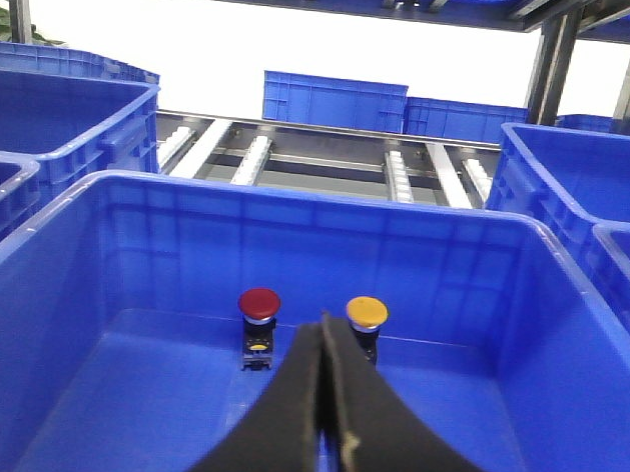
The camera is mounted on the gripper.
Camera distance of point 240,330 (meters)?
0.507 meters.
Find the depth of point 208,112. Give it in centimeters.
104.8 centimeters.
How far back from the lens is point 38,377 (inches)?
15.1 inches.
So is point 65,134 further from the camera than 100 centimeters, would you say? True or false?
False.
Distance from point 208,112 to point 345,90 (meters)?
0.371 meters.
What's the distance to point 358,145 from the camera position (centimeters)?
102.6 centimeters.
